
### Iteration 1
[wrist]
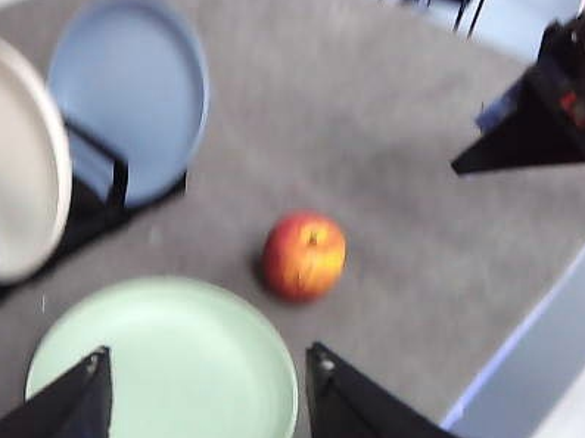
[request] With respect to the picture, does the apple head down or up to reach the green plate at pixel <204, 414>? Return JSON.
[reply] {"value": "down"}

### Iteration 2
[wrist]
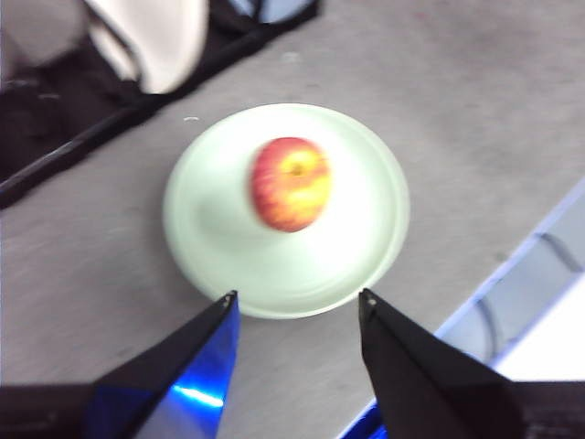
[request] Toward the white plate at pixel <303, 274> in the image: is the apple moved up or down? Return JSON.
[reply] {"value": "down"}
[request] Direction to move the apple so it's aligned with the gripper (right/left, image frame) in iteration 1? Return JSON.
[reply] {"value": "left"}
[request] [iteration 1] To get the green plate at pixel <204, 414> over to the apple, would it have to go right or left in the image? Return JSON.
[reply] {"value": "right"}
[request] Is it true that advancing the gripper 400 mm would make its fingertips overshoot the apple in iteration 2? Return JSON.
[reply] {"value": true}
